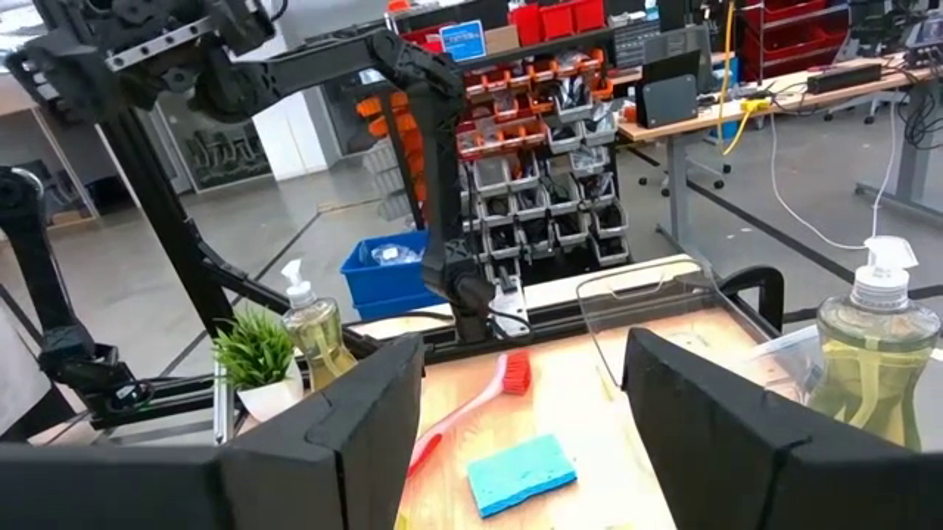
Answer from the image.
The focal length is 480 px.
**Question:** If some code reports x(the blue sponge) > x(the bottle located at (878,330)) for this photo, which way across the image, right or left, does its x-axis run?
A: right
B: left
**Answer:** B

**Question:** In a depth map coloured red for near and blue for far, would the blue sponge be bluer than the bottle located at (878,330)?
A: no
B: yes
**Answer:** B

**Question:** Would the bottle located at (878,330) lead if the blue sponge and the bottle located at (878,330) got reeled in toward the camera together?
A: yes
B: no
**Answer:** A

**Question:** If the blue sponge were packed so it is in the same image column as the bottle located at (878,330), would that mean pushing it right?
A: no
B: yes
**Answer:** B

